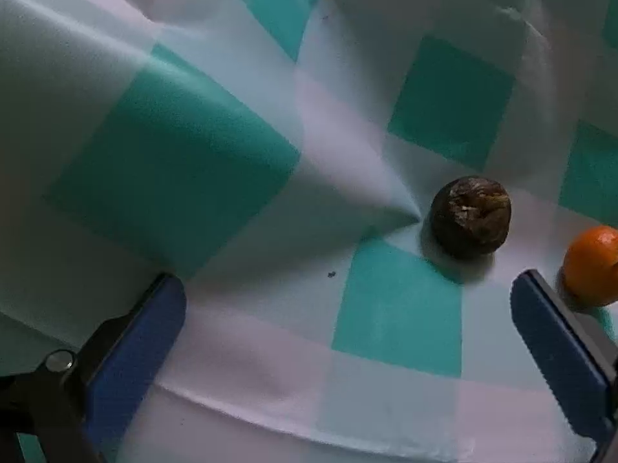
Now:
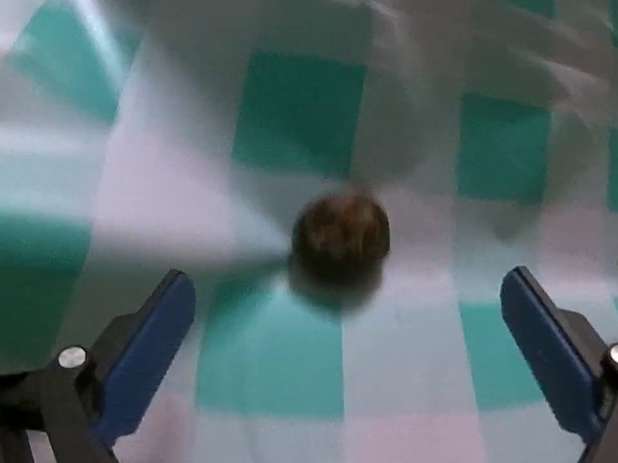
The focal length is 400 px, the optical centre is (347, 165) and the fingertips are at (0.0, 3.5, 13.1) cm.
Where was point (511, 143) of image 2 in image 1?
[604, 171]
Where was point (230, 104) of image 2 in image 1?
[396, 76]
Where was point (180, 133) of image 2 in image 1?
[349, 89]
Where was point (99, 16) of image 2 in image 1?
out of view
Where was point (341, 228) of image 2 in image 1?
[480, 208]
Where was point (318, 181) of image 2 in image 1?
[458, 165]
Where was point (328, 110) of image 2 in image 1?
[478, 105]
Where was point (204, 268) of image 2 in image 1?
[364, 214]
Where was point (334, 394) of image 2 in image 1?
[452, 354]
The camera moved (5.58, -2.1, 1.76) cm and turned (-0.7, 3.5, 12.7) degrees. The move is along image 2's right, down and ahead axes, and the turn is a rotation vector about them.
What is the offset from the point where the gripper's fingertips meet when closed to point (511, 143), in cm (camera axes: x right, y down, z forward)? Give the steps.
Match in image 1: (604, 171)
Lens distortion: too large to triangulate
Estimated depth ~ 20.8 cm
Right of the camera ~ 9.0 cm
Down from the camera ~ -1.2 cm
Offset = (right, down, depth) - fingertips = (9.0, -1.2, 20.8) - (0.0, 3.5, 13.1) = (9.0, -4.7, 7.7) cm
Between the fingers? no
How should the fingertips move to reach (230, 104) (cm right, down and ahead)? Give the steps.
Match in image 1: (396, 76)
Lens distortion: small
Without the rotation = (396, 76) rotated by (0.7, -3.5, -12.7) degrees = (350, 65)
Shift in x = 350 - 230 = 120 px
Pixels from centre = 350 - 347 = 3 px
Depth = (focal length * move right - pixels from centre * move ahead) / shift = (400 * 5.58 - 3 * 1.76) / 120 = (2232 - 5.28) / 120 = 2226.72 / 120 = 18.6 cm
Right of the camera ~ -5.6 cm
Down from the camera ~ -2.9 cm
Offset = (right, down, depth) - fingertips = (-5.6, -2.9, 18.6) - (0.0, 3.5, 13.1) = (-5.6, -6.4, 5.5) cm
Between the fingers? no
